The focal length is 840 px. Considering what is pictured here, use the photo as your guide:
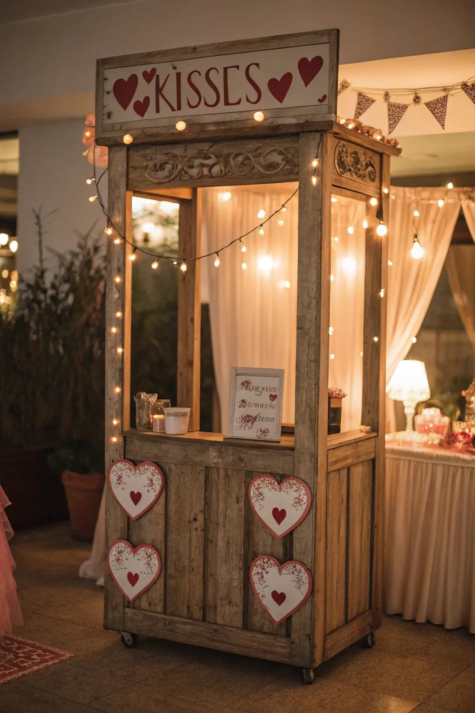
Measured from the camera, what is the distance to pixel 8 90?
6.28 meters

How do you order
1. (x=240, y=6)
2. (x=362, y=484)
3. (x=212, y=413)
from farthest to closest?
(x=212, y=413)
(x=240, y=6)
(x=362, y=484)

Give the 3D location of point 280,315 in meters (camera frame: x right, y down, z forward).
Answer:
(0.28, -0.27, 5.47)

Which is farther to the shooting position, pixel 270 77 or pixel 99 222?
pixel 99 222

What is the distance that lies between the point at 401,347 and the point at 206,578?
2030 millimetres

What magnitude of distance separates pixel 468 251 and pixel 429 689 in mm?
2675

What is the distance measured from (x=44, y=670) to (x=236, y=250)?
9.40 ft

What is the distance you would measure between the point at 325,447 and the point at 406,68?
2434 millimetres

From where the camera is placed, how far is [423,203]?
17.0 feet

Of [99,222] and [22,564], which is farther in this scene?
[99,222]

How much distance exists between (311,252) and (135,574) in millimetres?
1770

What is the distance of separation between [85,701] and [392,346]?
9.18 ft

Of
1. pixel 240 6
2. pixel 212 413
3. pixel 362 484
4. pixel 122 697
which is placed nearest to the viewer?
pixel 122 697

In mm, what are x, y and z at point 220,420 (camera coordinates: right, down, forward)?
(-120, 453, 5965)

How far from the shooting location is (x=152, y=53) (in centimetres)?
384

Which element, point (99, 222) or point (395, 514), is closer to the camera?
point (395, 514)

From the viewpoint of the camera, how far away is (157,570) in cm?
403

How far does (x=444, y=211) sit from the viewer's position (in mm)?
5164

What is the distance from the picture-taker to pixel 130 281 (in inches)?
165

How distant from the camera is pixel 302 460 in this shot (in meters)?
3.68

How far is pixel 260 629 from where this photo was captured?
380 cm

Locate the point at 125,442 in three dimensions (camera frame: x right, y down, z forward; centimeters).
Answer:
(-55, 42, 414)

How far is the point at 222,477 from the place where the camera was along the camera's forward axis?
153 inches
